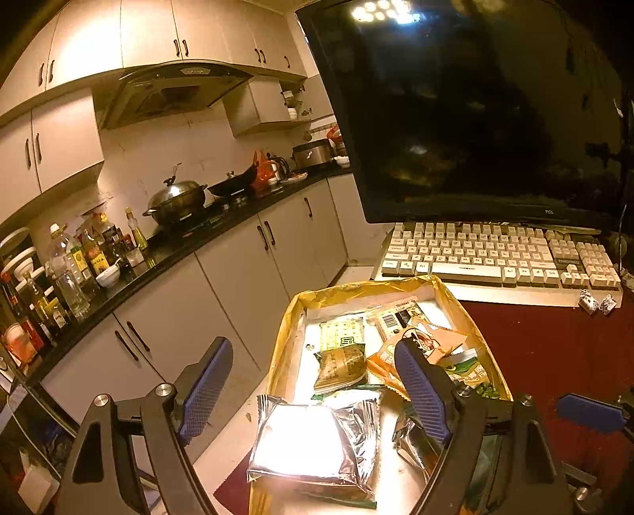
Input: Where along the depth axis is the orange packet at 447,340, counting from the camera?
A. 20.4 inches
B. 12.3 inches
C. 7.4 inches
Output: C
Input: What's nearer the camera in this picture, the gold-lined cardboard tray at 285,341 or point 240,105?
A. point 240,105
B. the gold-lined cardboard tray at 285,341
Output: B
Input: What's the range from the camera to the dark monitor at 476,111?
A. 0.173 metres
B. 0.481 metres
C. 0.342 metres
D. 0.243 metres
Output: D
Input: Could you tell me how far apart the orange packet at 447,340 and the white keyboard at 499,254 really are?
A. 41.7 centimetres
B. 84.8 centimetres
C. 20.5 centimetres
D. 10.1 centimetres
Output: C
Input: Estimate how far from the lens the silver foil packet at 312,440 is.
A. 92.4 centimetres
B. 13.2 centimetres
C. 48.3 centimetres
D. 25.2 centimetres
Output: B
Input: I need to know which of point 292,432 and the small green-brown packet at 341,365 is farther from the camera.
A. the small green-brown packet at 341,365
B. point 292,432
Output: A
